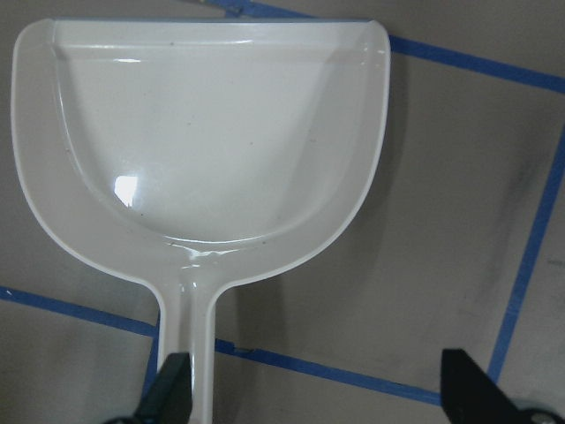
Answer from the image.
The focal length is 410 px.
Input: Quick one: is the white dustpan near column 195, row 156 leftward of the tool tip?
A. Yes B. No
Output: A.
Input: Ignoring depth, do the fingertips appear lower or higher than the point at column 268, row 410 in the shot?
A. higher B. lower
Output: A.
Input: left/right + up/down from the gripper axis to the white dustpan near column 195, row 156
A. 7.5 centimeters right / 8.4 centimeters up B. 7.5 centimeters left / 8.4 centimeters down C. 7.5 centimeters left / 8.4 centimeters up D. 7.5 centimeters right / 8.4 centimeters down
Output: C.
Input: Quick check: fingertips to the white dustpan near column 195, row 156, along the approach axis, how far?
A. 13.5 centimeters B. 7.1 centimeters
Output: A.
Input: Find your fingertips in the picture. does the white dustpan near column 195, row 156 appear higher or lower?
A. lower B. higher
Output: B.
